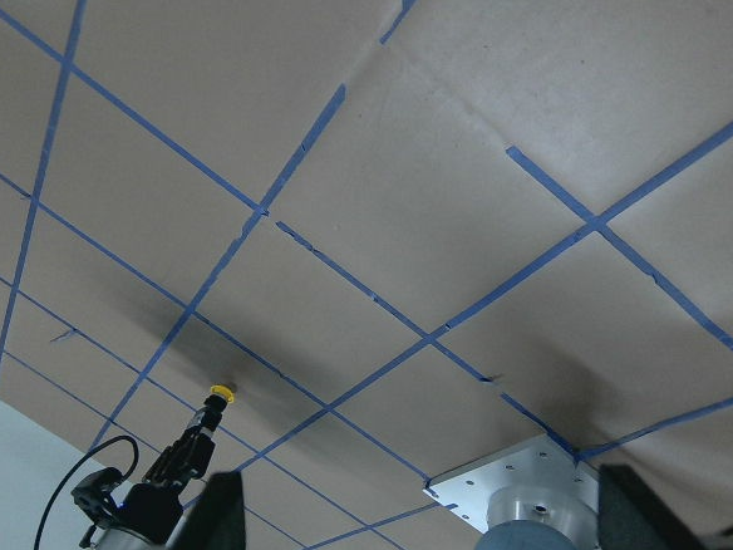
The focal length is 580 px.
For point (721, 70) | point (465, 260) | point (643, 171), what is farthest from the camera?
point (465, 260)

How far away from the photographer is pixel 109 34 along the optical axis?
55.0cm

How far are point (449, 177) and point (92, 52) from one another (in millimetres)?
369

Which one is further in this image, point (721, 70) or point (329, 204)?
point (329, 204)

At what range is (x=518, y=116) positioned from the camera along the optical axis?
466 mm

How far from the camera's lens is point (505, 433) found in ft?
2.437

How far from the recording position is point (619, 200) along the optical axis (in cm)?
48.3

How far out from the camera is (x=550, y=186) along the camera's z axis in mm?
497

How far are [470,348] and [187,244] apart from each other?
35.9 centimetres

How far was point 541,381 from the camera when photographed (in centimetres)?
65.6

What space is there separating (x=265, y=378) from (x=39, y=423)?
723 mm

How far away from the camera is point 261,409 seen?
0.912m

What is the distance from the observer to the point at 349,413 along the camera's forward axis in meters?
0.834

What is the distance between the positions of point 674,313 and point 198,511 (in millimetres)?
523

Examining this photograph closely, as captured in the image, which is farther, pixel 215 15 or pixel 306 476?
pixel 306 476

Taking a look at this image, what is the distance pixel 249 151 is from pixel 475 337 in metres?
0.312

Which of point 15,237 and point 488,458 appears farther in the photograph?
point 15,237

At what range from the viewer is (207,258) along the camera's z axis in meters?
0.715

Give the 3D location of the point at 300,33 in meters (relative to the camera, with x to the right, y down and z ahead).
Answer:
(-0.055, -0.200, 0.483)

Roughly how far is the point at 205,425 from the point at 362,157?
483 millimetres

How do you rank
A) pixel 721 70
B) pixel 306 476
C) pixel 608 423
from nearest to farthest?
pixel 721 70, pixel 608 423, pixel 306 476

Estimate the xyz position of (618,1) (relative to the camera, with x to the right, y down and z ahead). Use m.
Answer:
(0.170, -0.185, 0.391)

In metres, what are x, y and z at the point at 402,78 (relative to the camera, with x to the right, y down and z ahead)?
(0.029, -0.161, 0.479)
